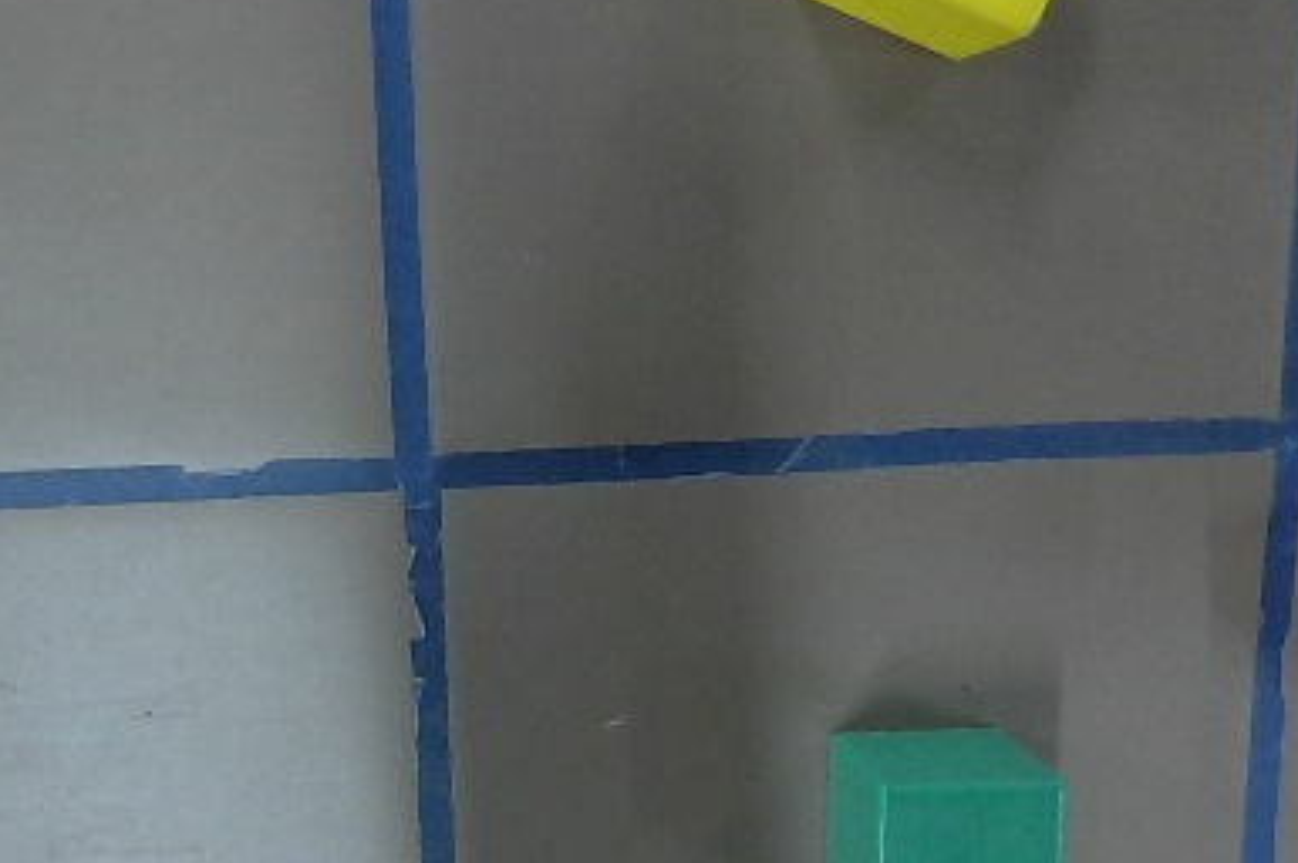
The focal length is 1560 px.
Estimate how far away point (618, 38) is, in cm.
40.4
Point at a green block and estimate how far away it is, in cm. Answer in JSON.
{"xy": [945, 817], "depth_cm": 39.8}
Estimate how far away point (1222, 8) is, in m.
0.408
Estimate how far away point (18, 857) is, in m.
0.444
